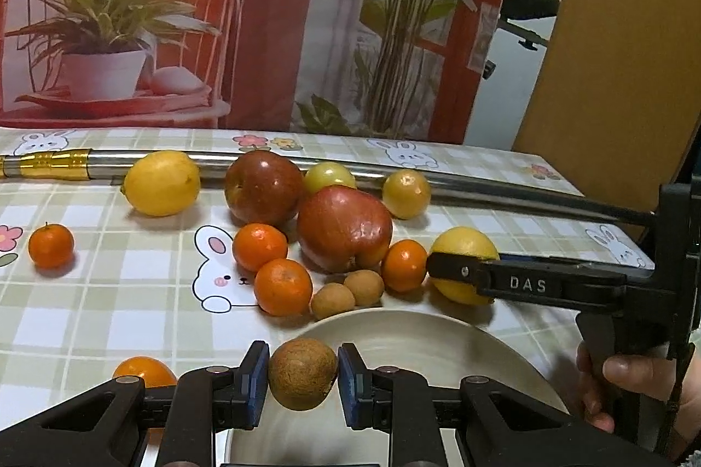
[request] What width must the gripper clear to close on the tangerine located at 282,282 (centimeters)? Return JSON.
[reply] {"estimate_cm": 3.7}
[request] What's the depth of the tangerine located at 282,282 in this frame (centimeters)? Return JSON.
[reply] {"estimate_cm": 24.9}
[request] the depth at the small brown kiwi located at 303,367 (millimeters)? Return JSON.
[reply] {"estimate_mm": 135}
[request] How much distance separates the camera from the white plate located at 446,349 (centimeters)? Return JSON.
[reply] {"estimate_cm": 24.1}
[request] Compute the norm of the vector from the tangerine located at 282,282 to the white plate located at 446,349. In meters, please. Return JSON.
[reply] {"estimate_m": 0.112}
